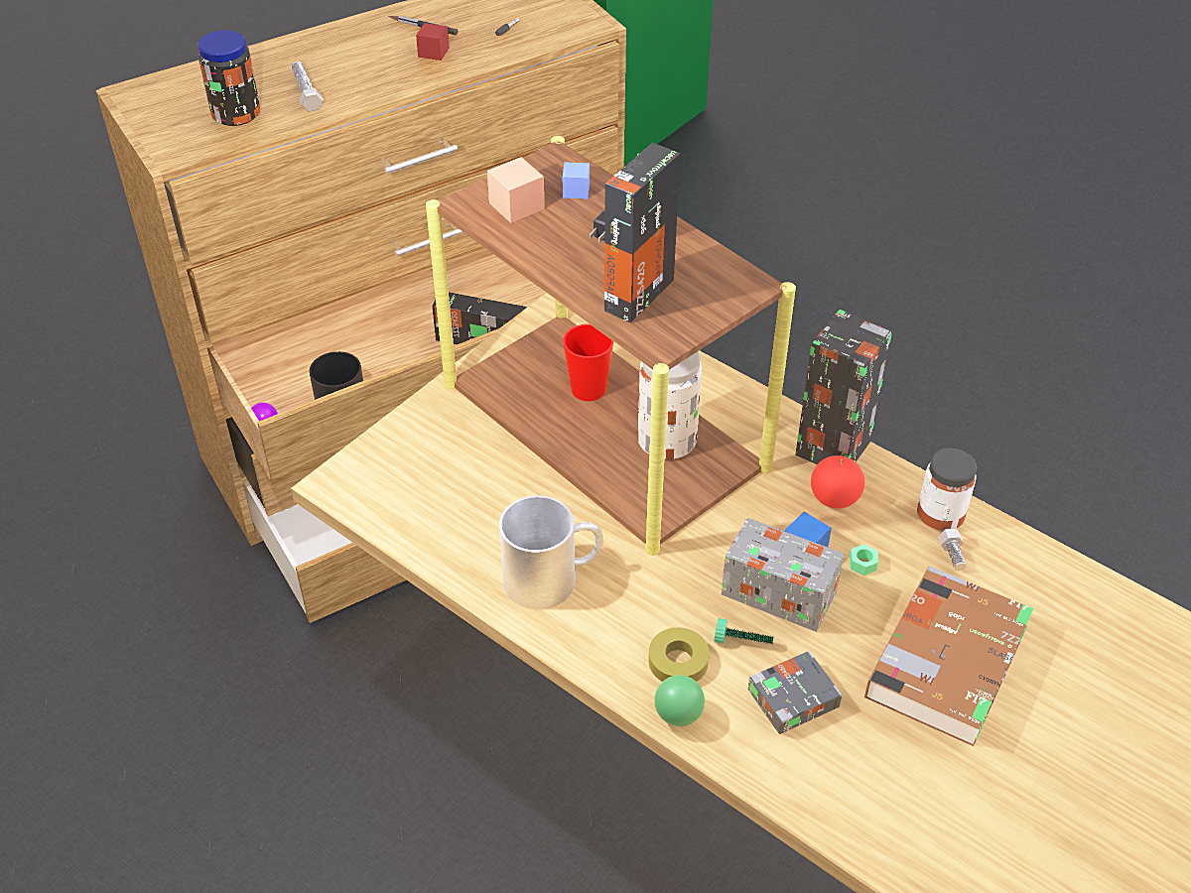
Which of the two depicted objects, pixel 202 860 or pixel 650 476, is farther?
pixel 202 860

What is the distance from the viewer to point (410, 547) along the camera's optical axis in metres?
1.80

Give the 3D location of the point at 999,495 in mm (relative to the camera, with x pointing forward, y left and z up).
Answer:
(2825, -795, -97)

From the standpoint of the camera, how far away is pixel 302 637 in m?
2.59

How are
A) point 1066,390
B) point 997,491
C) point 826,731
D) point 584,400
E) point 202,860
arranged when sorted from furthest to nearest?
1. point 1066,390
2. point 997,491
3. point 202,860
4. point 584,400
5. point 826,731

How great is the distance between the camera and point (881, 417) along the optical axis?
9.762ft

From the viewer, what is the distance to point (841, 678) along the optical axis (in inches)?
65.60

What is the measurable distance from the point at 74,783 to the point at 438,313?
3.583 feet

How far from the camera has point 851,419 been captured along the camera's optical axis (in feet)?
5.95

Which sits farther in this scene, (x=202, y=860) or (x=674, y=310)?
(x=202, y=860)

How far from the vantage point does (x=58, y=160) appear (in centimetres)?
360.7

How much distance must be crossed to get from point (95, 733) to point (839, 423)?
4.635 feet

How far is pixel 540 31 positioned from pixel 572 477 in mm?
917

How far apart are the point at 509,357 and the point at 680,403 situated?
323mm

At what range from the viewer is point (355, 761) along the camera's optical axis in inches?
94.83

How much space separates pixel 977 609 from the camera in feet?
5.55

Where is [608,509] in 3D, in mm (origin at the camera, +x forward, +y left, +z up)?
(1835, -17, -80)
